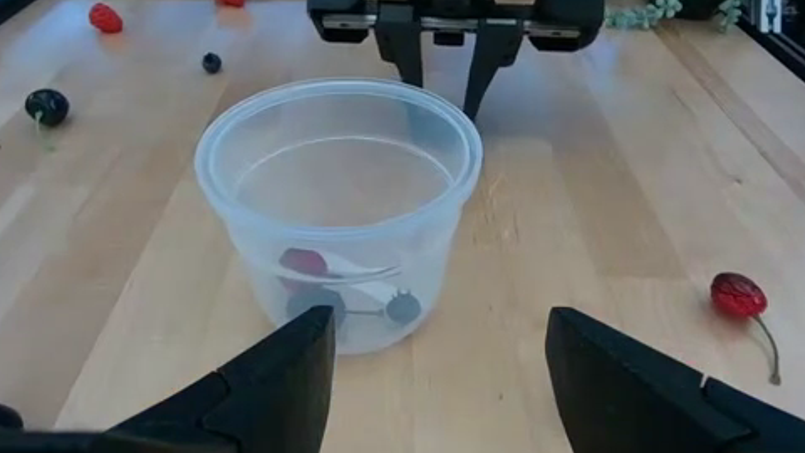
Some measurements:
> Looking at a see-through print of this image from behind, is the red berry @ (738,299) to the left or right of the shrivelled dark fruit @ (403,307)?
Left.
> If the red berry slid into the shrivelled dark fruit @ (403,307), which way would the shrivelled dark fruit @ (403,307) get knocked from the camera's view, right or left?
Left.
